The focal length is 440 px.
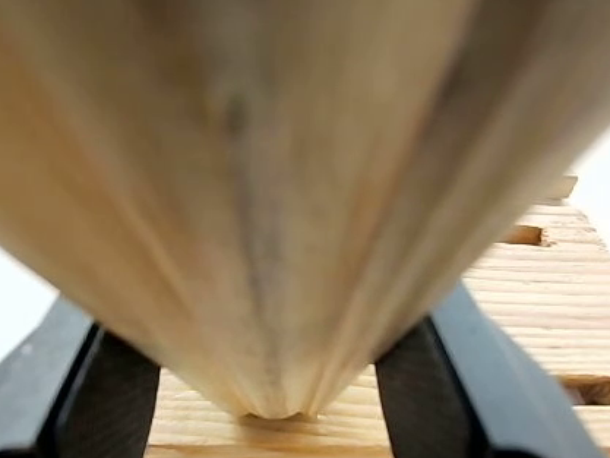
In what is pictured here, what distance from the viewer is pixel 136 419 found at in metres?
0.074

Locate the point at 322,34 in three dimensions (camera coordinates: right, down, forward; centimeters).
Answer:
(0.1, -1.6, 3.7)

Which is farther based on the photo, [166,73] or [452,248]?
[452,248]

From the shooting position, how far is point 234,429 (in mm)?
133

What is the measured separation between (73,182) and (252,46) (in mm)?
24

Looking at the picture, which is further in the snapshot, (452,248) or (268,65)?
(452,248)

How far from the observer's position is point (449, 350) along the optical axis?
0.063 m

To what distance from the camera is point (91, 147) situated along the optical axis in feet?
0.141

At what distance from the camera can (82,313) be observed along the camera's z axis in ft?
0.214

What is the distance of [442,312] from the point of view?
0.224ft

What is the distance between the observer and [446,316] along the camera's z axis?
0.068m

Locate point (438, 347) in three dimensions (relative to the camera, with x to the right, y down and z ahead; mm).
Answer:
(19, 17, 64)

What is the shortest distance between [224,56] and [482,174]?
3.1 cm

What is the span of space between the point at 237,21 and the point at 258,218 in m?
0.021

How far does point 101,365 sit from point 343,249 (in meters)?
0.039

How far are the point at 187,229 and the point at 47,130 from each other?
18 mm

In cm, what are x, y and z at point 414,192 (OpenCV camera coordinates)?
(1.2, -0.4, 5.1)

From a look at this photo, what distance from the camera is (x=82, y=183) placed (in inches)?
1.81

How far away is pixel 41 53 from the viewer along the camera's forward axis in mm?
36

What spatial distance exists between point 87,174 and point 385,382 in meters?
0.059
